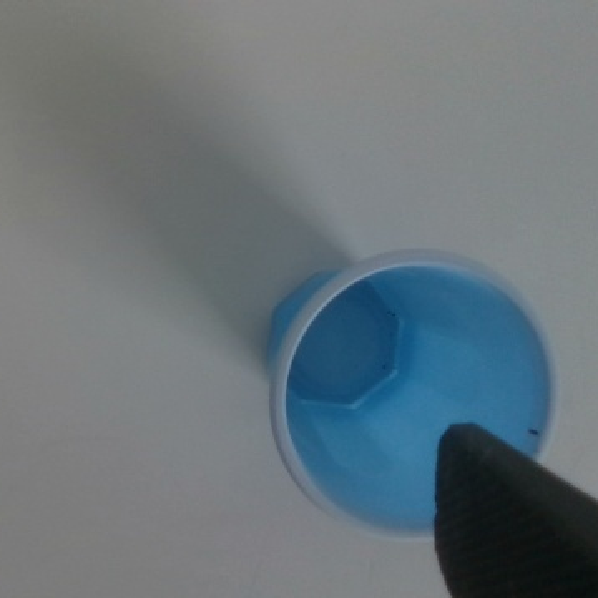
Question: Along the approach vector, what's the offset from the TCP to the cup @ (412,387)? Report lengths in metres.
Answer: about 0.111 metres

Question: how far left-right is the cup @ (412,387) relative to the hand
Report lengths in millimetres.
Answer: right 67 millimetres

